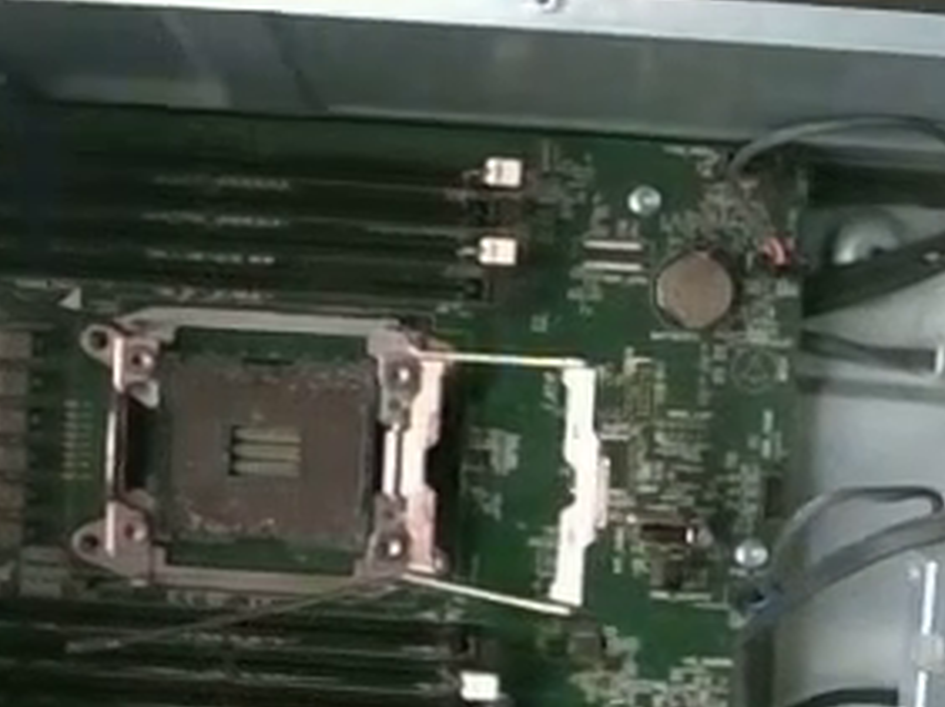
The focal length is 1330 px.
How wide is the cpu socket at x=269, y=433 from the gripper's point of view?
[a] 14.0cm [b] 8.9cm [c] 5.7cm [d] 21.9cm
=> b
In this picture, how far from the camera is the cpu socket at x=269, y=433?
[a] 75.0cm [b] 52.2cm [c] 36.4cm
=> c
